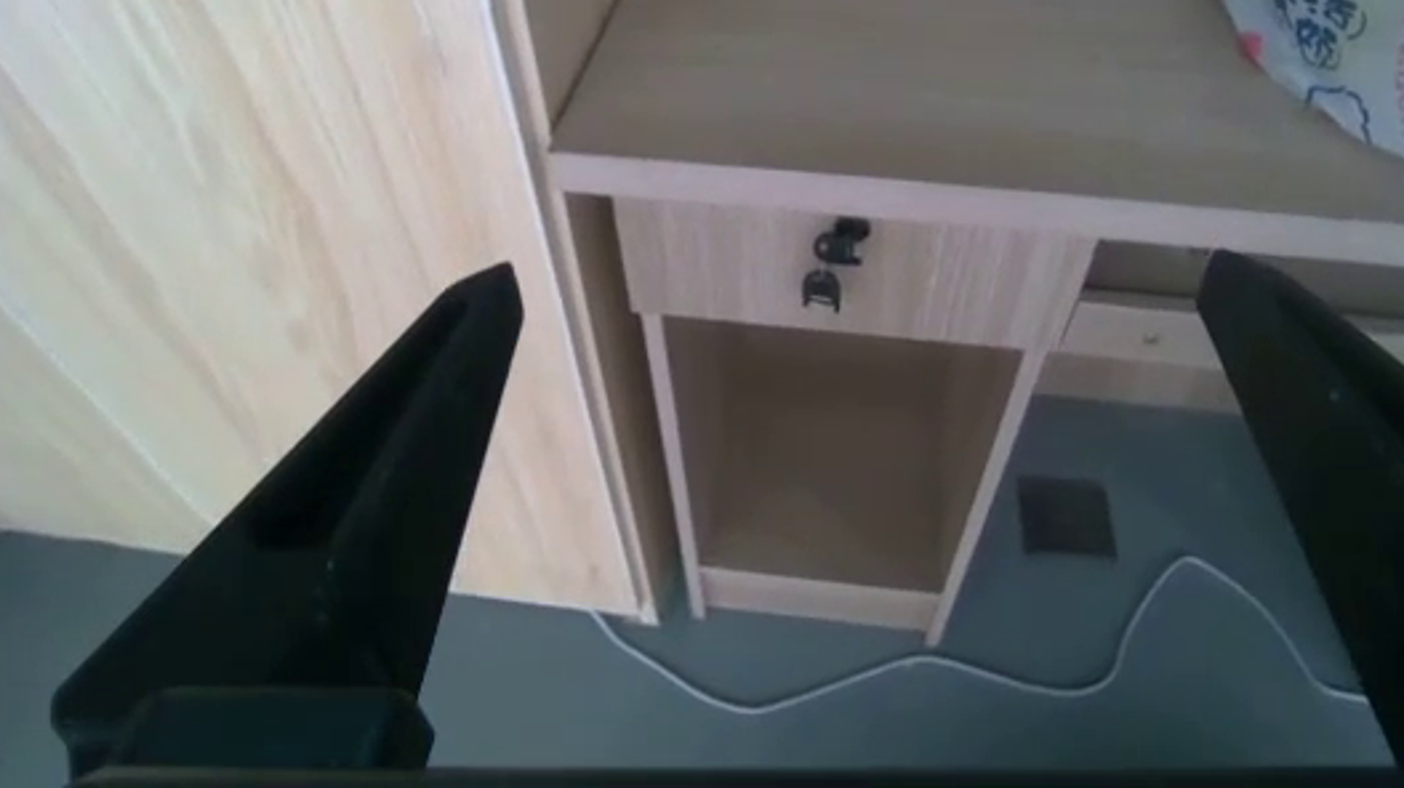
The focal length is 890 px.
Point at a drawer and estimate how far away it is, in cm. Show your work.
Pixel: (955, 283)
Edges: (625, 257), (1071, 294)
Span in the image = sqrt((1071 - 625)**2 + (294 - 257)**2) = 448 px
True span ~ 27.4 cm
Distance = focal length * true span / span in the image = 890 * 27.4 / 448 = 54.4 cm
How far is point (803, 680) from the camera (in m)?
0.965
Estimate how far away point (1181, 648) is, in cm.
99.5
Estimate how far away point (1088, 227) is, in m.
0.483
